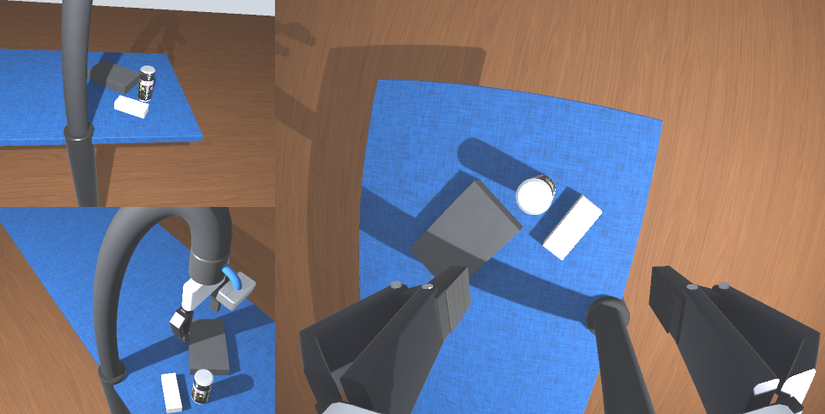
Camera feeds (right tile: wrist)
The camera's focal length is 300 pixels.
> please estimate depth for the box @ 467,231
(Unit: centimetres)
Around 54.5 cm.
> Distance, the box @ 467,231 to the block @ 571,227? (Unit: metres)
Around 0.193 m.
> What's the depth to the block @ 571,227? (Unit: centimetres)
Around 54.0 cm.
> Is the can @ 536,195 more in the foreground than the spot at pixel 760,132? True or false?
True.
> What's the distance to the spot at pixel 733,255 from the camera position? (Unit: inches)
Around 55.9 in.
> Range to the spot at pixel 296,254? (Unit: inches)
Around 62.5 in.
